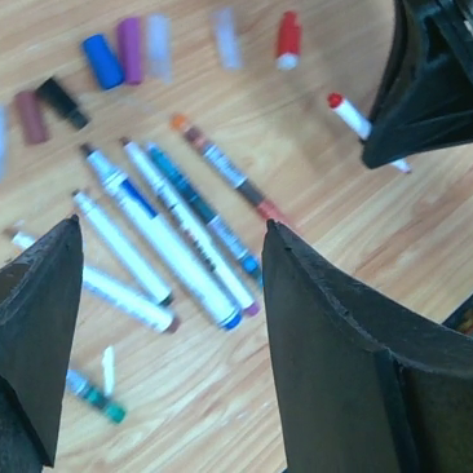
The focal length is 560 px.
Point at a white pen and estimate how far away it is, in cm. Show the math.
Location: (190, 224)
Opposite edges: (126, 138), (255, 313)
Size in the image = sqrt((255 - 126)**2 + (313 - 138)**2) = 217 px
Physical size ~ 13.1 cm
Depth = focal length * physical size / size in the image = 560 * 13.1 / 217 = 33.8 cm
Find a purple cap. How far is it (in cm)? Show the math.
Location: (129, 30)
Opposite edges: (129, 18), (129, 83)
Size in the image = 83 - 18 = 65 px
Physical size ~ 4.1 cm
Depth = focal length * physical size / size in the image = 560 * 4.1 / 65 = 35.3 cm
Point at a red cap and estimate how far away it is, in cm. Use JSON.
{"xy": [288, 39], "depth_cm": 37.8}
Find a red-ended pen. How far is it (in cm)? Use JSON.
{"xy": [341, 107], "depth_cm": 34.8}
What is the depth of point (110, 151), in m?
0.34
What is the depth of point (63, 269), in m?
0.12
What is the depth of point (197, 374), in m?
0.33
